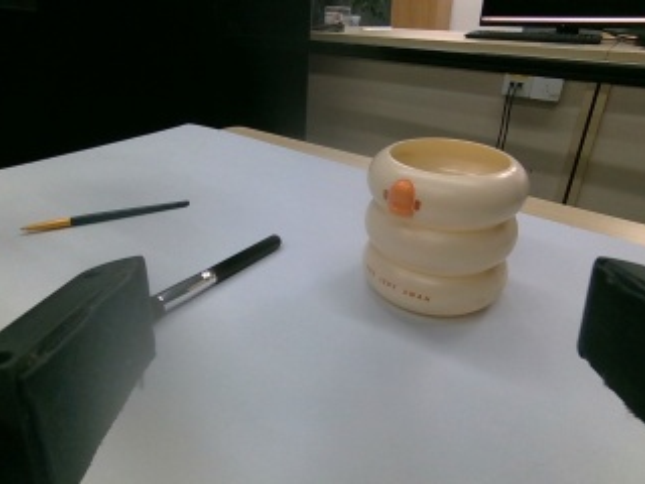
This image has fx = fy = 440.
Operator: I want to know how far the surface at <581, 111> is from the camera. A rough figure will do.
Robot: 51 in
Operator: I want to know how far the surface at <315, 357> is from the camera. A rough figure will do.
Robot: 10 in
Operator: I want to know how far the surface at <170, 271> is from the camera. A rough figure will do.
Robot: 13 in
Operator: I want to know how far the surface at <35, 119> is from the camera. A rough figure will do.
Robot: 32 in
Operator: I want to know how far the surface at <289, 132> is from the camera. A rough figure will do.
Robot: 59 in
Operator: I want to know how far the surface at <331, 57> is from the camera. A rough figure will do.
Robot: 67 in
